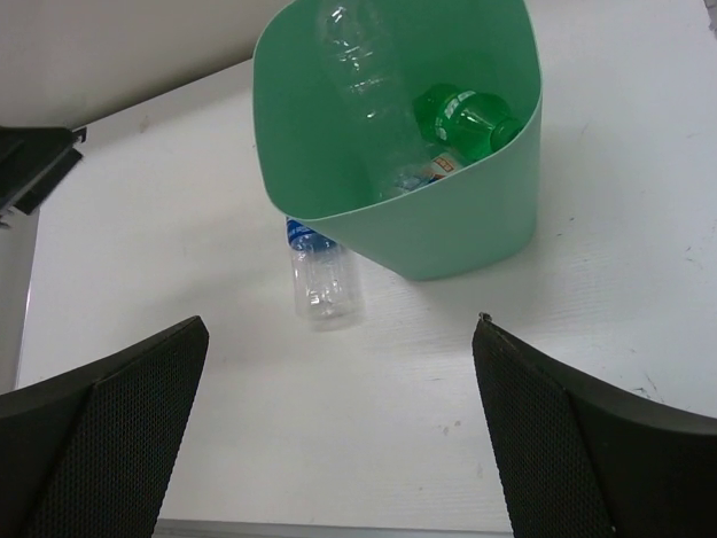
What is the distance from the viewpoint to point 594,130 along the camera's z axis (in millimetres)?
508

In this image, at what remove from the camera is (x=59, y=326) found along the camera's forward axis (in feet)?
2.556

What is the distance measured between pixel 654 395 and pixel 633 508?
445mm

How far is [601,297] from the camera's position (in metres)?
0.464

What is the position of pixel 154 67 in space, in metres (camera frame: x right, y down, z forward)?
(-0.347, -0.343, 0.762)

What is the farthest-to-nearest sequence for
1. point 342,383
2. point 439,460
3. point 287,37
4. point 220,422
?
point 220,422 → point 342,383 → point 439,460 → point 287,37

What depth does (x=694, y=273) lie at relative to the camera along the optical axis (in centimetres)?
43.7

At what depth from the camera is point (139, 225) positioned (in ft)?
2.490

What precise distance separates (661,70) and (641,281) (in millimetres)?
240

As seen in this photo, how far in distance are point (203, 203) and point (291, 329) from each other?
0.269 m

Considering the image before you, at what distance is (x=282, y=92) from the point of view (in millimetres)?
392

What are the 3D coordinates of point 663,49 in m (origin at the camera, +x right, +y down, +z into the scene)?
(0.339, -0.244, 0.500)

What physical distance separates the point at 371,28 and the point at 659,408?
404 mm

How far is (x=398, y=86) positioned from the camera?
0.429 m

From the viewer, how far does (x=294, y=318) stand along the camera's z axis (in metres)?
0.599

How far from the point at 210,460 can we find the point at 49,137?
439 millimetres

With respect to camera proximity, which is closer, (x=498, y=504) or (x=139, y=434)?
(x=139, y=434)

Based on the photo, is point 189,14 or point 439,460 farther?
point 189,14

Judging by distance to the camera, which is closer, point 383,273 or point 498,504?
point 498,504

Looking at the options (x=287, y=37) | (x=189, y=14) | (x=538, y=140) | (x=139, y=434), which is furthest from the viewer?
(x=189, y=14)

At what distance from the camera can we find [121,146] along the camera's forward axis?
0.828 meters

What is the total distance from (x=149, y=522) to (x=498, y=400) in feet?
0.313

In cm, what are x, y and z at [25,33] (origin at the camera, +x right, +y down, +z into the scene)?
(-50.2, -35.5, 67.7)
